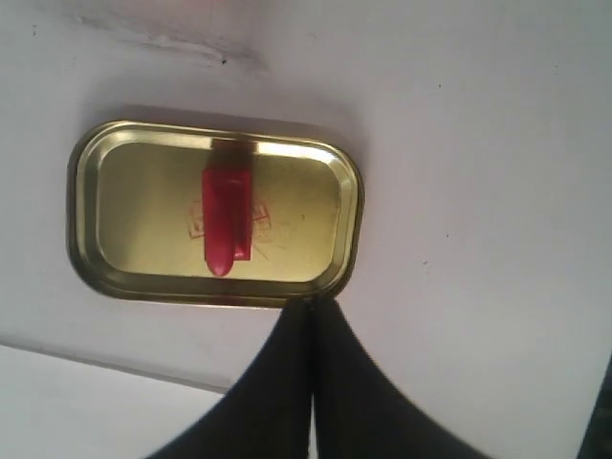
the gold tin lid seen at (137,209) left-right offset from the fingertips: left 8.2 centimetres
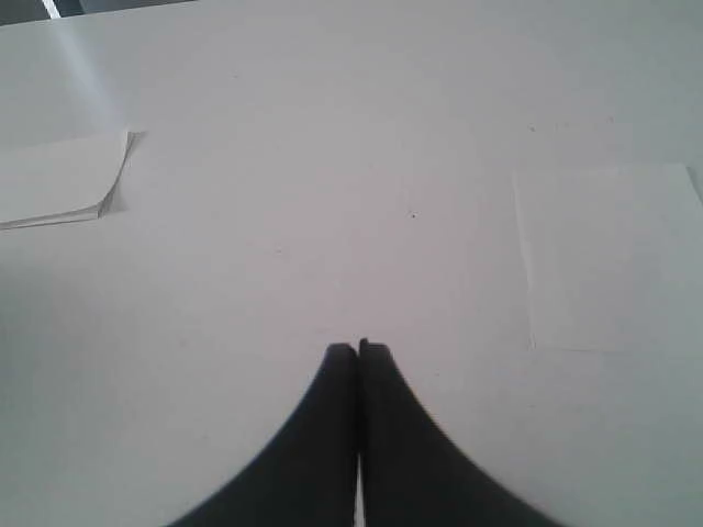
the white paper seen at (611,236) left-right offset from the fingertips: right 14.7 centimetres
